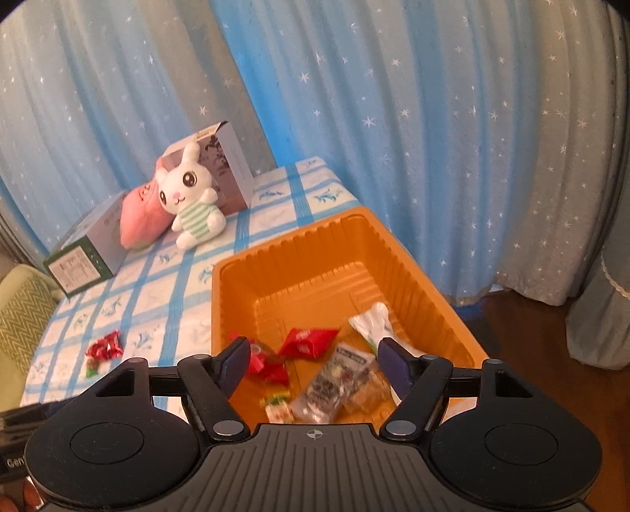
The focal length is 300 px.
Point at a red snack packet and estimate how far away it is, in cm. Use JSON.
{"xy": [302, 344], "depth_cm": 29.8}
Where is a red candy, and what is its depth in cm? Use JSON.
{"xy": [103, 349], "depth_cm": 40.0}
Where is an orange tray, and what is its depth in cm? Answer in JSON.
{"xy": [325, 272], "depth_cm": 40.5}
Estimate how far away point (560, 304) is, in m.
0.97
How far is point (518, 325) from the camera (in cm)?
101.7
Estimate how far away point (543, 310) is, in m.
1.01
